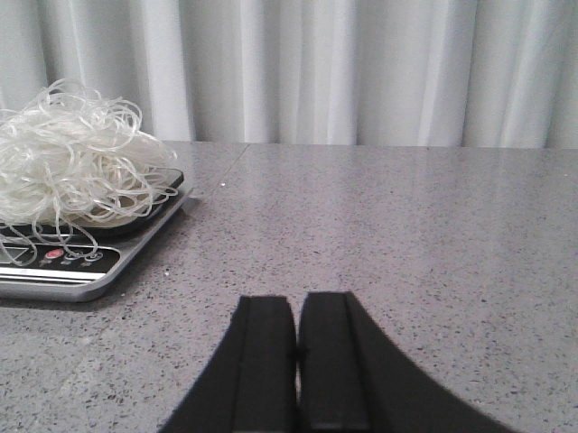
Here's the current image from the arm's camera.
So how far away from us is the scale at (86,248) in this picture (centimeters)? approx. 33.1 centimeters
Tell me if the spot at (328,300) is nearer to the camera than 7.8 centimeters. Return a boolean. false
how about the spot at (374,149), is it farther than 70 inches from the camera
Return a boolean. false
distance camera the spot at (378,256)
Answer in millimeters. approx. 369 millimeters
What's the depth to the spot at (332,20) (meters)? approx. 0.656 meters
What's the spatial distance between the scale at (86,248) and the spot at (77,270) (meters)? approx. 0.028 meters
